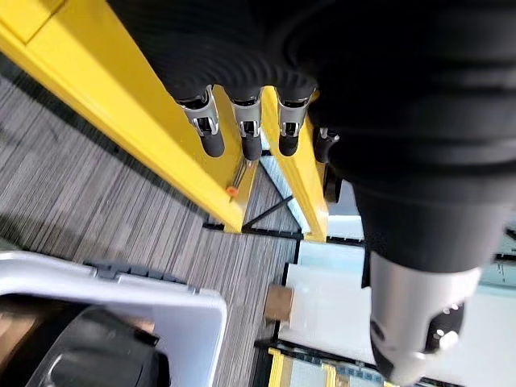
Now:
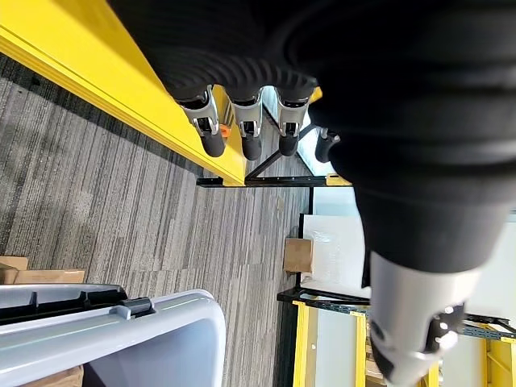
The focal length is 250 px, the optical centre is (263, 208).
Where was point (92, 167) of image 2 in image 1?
[136, 208]
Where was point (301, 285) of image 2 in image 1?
[279, 336]
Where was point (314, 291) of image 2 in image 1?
[291, 344]
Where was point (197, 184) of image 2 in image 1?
[203, 227]
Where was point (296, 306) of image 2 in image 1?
[271, 356]
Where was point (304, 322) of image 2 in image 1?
[277, 372]
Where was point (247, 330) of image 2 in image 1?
[223, 369]
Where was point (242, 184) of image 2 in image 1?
[238, 231]
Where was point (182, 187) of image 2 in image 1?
[191, 228]
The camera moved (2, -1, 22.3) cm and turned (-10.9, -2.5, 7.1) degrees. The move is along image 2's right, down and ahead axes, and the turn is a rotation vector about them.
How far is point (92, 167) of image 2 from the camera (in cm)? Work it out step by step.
In image 1: (136, 208)
Lens distortion: small
Without the rotation = (136, 208) rotated by (10.9, 2.5, -7.1) degrees = (146, 176)
Shift in x = 146 − 92 = 54 px
Pixels from centre = 146 − 263 = -117 px
Depth = (focal length × move right − pixels from centre × move ahead) ÷ shift = (250 × 2 − (-117) × 22.3) ÷ 54 = (500 − (-2609.1)) ÷ 54 = 3109.1 ÷ 54 = 57.6 cm
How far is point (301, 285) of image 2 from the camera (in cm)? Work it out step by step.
In image 1: (279, 336)
Lens distortion: small
Without the rotation = (279, 336) rotated by (10.9, 2.5, -7.1) degrees = (300, 278)
Shift in y = 278 − 285 = -7 px, too small to triangulate
Depth ≈ 182.0 cm
